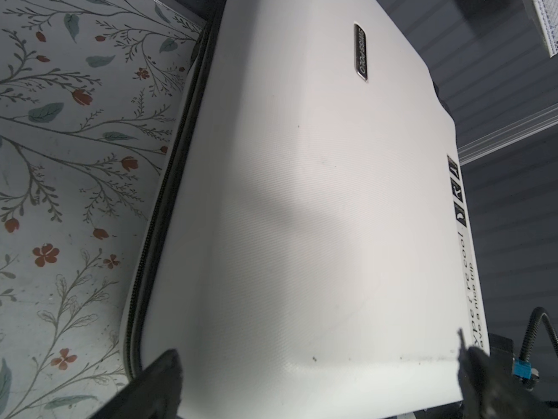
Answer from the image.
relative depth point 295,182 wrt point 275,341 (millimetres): 21
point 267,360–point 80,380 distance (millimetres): 207
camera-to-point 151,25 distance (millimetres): 390
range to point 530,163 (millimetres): 656
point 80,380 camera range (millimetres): 255
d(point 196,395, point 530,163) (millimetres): 897
